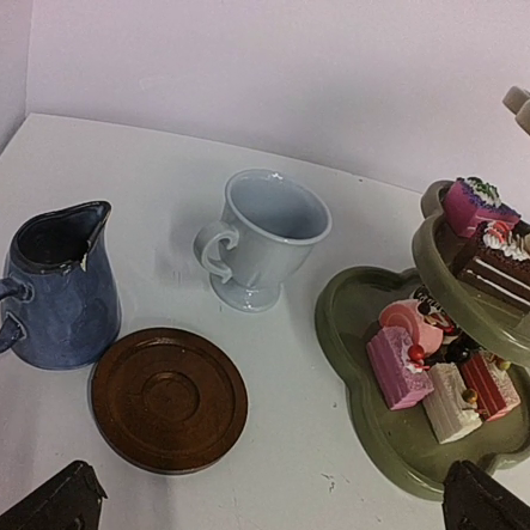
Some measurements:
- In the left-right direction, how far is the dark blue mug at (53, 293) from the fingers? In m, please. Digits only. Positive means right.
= -0.131
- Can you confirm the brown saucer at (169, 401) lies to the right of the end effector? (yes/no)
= no
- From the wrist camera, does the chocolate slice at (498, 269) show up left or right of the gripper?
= right
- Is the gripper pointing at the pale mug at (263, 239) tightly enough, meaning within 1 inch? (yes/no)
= yes
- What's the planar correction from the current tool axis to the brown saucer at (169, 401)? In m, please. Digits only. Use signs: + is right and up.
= -0.072, -0.101
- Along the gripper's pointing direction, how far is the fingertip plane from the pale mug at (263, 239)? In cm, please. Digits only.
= 20.7
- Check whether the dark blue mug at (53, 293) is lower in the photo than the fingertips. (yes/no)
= no
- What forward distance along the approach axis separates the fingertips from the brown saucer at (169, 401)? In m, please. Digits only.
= 0.143
